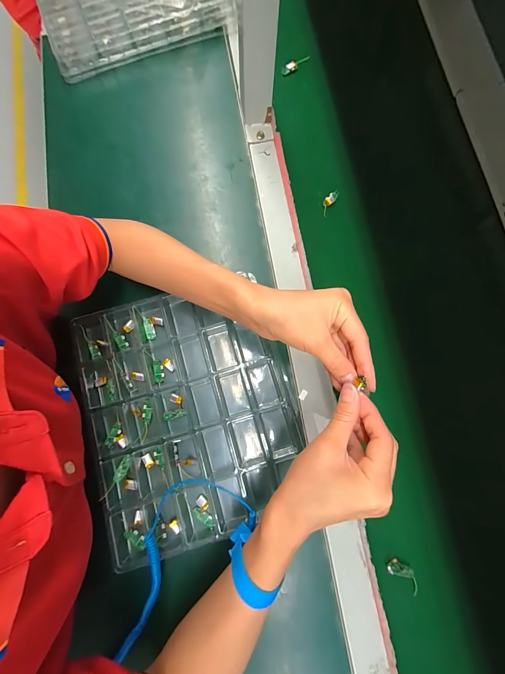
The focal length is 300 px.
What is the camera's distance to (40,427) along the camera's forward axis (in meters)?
0.217

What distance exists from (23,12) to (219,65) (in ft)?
2.189

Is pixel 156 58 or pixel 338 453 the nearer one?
pixel 338 453

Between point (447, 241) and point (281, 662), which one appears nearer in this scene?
point (281, 662)

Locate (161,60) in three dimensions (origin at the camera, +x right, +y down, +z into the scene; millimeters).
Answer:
(-148, -449, 484)

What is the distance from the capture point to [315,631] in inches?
12.55

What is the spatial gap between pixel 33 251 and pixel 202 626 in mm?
359

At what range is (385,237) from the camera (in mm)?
604

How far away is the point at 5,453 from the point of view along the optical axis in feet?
0.670

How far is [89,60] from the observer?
17.99 inches

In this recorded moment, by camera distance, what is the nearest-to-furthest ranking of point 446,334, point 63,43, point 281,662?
point 281,662 < point 63,43 < point 446,334

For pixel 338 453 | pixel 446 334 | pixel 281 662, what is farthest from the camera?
pixel 446 334

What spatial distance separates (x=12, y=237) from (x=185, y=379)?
0.222 metres

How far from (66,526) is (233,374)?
0.218 meters

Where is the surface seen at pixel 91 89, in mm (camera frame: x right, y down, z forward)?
(-254, -388, 467)

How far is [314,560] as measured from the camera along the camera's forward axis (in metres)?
0.340

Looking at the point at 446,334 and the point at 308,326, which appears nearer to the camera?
the point at 308,326

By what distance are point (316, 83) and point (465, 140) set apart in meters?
0.258

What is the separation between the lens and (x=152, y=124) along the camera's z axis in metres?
0.462

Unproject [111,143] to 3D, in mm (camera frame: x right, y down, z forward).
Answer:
(-217, -298, 459)

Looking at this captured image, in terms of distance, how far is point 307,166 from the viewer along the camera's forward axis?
1.813 ft

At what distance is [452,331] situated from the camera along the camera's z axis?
60.4cm

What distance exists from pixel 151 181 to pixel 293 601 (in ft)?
1.851
